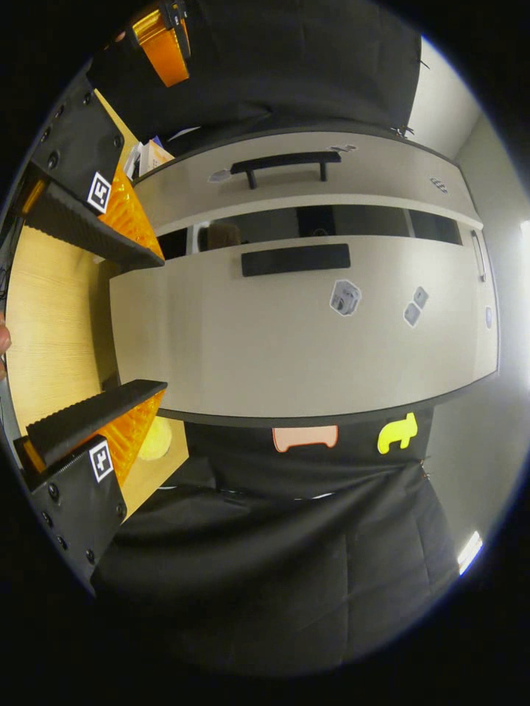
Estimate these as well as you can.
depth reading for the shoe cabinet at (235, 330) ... 30.7 cm
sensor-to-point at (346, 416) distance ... 31.4 cm
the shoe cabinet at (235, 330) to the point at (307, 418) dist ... 16.8 cm
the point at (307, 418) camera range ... 32.3 cm
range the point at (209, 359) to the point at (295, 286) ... 16.6 cm
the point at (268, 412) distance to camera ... 32.9 cm
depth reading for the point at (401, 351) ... 27.9 cm
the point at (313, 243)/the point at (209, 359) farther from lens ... The point at (209, 359)
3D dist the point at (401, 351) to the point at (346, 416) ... 12.8 cm
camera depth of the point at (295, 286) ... 28.1 cm
